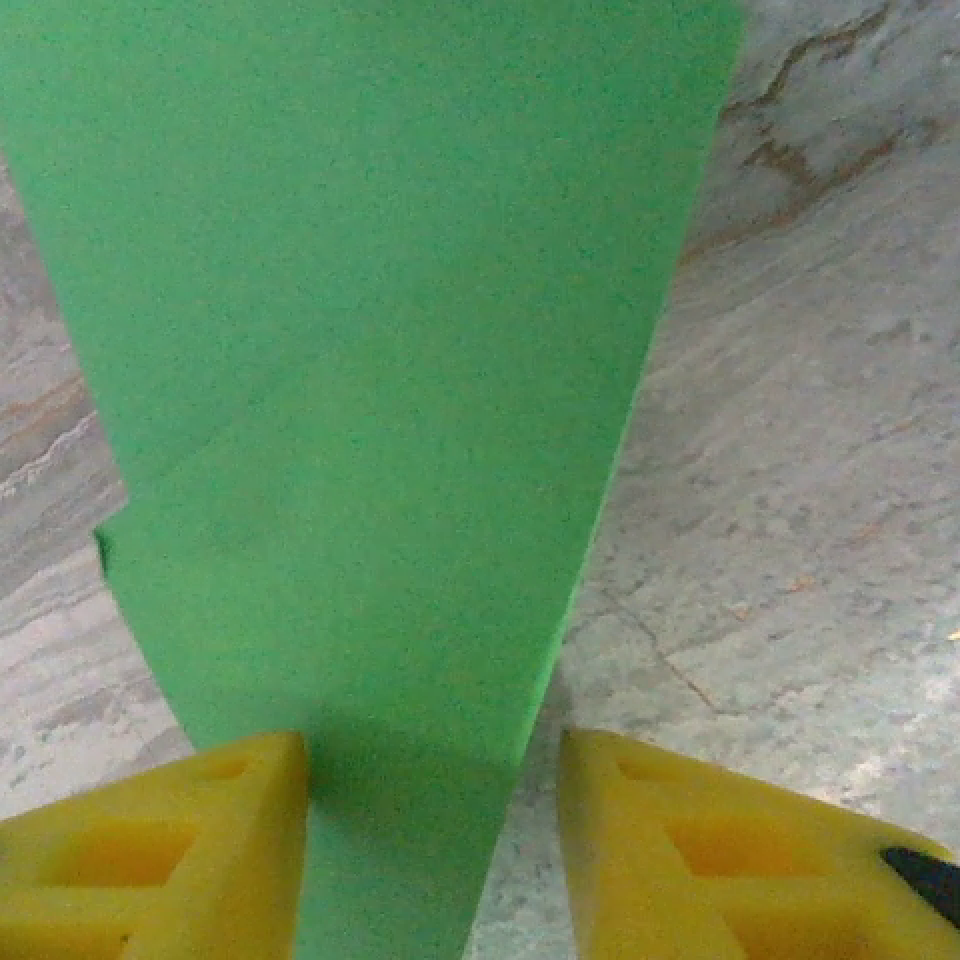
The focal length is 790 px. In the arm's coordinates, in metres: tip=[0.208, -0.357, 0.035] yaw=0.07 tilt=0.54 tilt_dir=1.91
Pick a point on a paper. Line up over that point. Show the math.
Paper: at (371, 361)
Where the gripper would land: (442, 751)
Offset right in the image ≈ -0.010 m
Offset up in the image ≈ 0.054 m
Image right, in the arm's axes = (cos(yaw), sin(yaw)) = (cos(0.07), sin(0.07)) = (0.998, 0.070)
Image up, in the arm's axes = (-sin(yaw), cos(yaw)) = (-0.070, 0.998)
Move = offset right × image right + offset up × image up = -0.010 × (0.998, 0.070) + 0.054 × (-0.070, 0.998) = (-0.014, 0.053) m
Target = tip + move = (0.208, -0.357) + (-0.014, 0.053) = (0.194, -0.304) m
Length of the move = √((-0.014)² + 0.053²) = 0.055 m
Lined up to begin with (within 0.02 m)? 0.055 ≥ 0.02, so no
